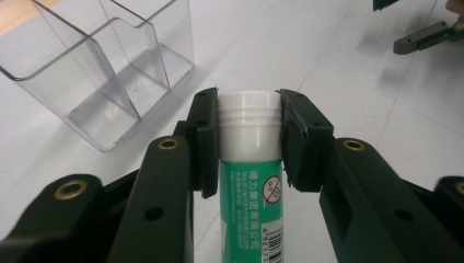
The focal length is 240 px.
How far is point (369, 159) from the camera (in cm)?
7.2
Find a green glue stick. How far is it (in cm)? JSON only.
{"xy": [251, 197], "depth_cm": 9.8}
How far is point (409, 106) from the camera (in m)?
0.248
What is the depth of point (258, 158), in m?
0.098
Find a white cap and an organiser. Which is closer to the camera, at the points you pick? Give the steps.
White cap: at (248, 126), depth ≈ 9.8 cm
Organiser: at (104, 70), depth ≈ 15.9 cm
Comparison: 9.8 < 15.9
Closer to the camera: white cap
